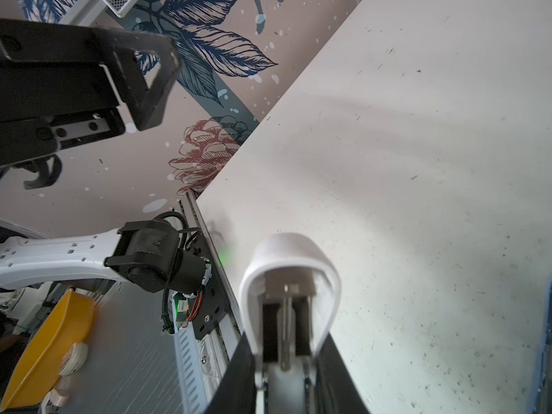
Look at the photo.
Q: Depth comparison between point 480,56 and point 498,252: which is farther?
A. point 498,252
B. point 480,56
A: B
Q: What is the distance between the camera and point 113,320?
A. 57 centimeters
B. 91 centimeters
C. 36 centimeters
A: A
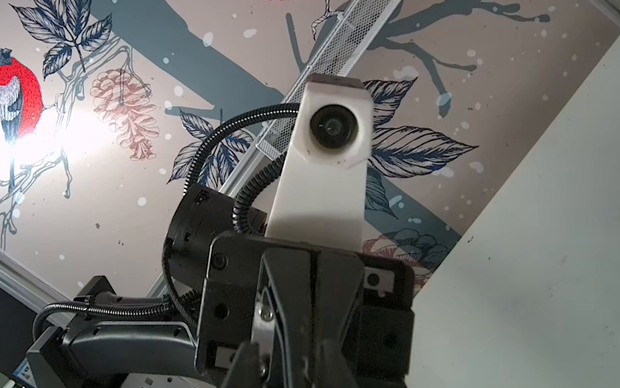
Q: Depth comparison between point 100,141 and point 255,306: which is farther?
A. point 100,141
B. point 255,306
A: A
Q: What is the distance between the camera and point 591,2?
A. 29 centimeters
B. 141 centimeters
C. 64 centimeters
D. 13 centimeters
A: C
